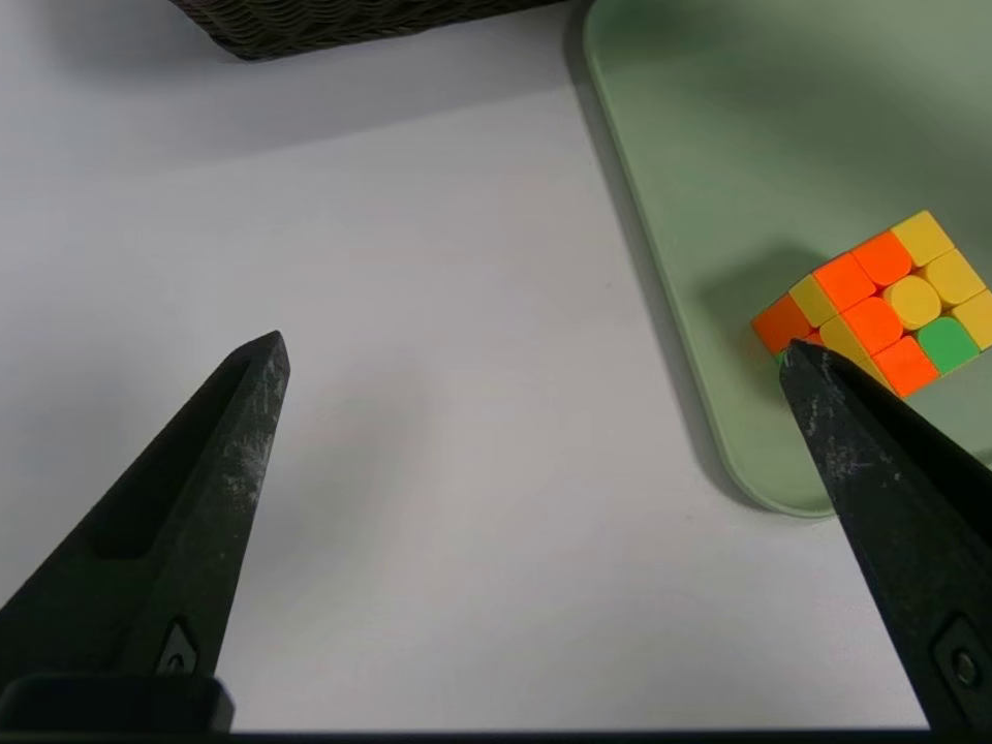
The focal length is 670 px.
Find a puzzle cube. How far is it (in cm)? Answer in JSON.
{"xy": [897, 306], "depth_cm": 23.7}
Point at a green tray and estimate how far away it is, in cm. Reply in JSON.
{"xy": [818, 117], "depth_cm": 32.1}
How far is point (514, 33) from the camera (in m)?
0.33
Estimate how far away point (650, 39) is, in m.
0.33
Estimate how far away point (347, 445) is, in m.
0.28
